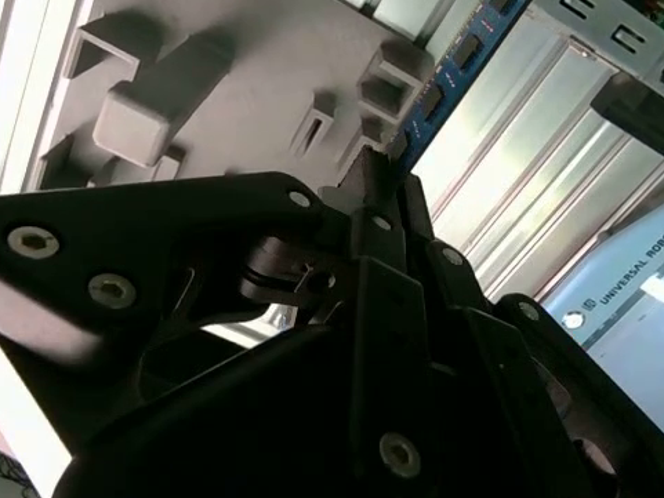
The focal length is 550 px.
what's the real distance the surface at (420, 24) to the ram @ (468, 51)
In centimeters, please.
20.8
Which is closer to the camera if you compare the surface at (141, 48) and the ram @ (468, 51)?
ram @ (468, 51)
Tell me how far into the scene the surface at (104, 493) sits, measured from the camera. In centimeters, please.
5.6
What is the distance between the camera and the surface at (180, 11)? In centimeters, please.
33.3
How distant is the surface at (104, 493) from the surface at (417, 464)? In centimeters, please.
3.6
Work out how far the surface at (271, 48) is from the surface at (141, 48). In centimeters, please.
7.8
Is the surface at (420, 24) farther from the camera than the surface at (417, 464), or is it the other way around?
surface at (420, 24)
